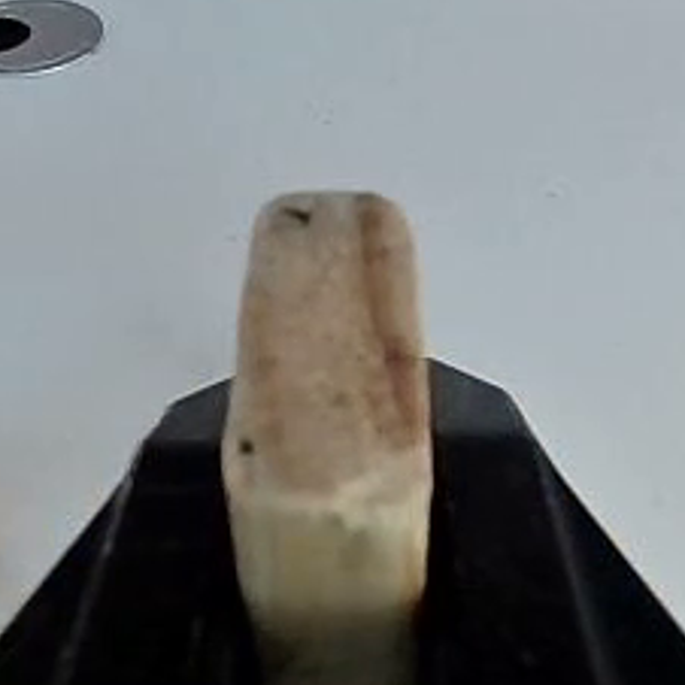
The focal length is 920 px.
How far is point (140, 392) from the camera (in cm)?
21.6
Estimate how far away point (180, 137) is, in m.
0.282
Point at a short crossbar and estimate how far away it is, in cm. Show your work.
Pixel: (328, 353)
Edges: (247, 606), (416, 606)
Size in pixels = 416 − 247 = 169 px
Actual size ≈ 1.2 cm
Depth = focal length × actual size ÷ size in pixels = 920 × 1.2 ÷ 169 = 6.5 cm
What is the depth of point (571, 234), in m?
0.255
